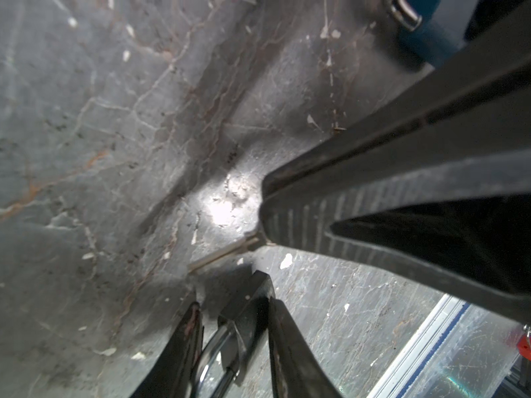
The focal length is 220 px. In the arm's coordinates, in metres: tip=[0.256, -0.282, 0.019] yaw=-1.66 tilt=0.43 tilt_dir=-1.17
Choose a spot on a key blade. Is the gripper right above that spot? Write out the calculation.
Key blade: at (221, 253)
Going straight down, the gripper lands at: (234, 317)
Error right in the picture ≈ -0.002 m
Error up in the picture ≈ 0.024 m
Picture right, in the arm's axes = (cos(yaw), sin(yaw)) = (cos(-1.66), sin(-1.66)) = (-0.089, -0.996)
Picture up, in the arm's axes = (-sin(yaw), cos(yaw)) = (0.996, -0.089)
Move = error right × picture right + error up × picture up = -0.002 × (-0.089, -0.996) + 0.024 × (0.996, -0.089) = (0.024, 0.000) m
Target = tip + move = (0.256, -0.282) + (0.024, 0.000) = (0.280, -0.282) m
Length of the move = √(0.024² + 0.000²) = 0.024 m
Lined up (within 0.02 m)? 0.024 ≥ 0.02, so no
